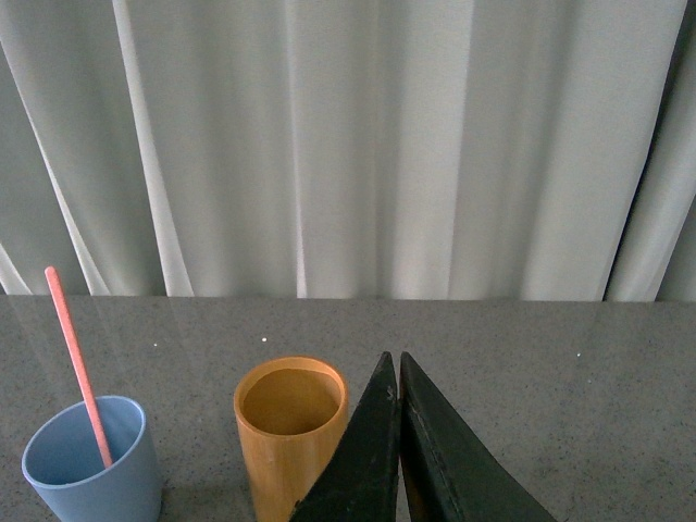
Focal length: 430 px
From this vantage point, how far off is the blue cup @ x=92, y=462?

14 inches.

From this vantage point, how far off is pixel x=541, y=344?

22 inches.

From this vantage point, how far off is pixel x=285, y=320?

24 inches.

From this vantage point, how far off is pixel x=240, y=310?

24 inches.

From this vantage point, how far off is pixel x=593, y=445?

16 inches.

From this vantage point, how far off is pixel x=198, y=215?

23 inches.

